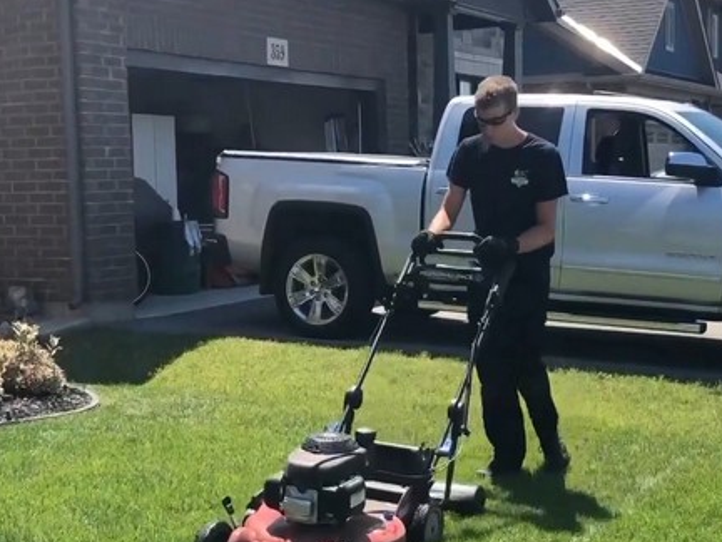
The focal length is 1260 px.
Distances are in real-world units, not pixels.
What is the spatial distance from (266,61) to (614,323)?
245 inches

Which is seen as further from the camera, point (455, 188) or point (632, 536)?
point (455, 188)

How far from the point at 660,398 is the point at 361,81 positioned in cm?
893

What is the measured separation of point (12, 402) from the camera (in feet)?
25.7

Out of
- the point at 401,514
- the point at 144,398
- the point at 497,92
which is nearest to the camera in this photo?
the point at 401,514

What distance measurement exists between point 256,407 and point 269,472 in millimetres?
1680

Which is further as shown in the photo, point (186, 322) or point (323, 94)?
point (323, 94)

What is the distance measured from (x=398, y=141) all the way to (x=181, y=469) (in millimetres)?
11264

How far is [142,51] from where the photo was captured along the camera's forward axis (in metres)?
12.3

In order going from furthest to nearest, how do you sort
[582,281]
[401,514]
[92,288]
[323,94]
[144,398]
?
[323,94] → [92,288] → [582,281] → [144,398] → [401,514]

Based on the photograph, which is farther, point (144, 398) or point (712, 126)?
point (712, 126)

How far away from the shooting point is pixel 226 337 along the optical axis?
1071 centimetres

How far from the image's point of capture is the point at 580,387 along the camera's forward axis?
8.83m

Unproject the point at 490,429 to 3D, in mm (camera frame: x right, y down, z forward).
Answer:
(652, 797, 6403)

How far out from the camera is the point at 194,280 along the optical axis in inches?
539

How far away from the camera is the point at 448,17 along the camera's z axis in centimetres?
1717

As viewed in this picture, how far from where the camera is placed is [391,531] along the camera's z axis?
4944 millimetres

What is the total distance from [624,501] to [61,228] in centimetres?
711

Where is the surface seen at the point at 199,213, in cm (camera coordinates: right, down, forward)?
(-225, -80, 1755)

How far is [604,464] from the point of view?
667 centimetres

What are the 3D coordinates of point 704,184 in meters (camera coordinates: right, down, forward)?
(2.53, -0.63, 9.41)

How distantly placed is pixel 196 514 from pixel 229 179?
19.1ft

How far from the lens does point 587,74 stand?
26657mm
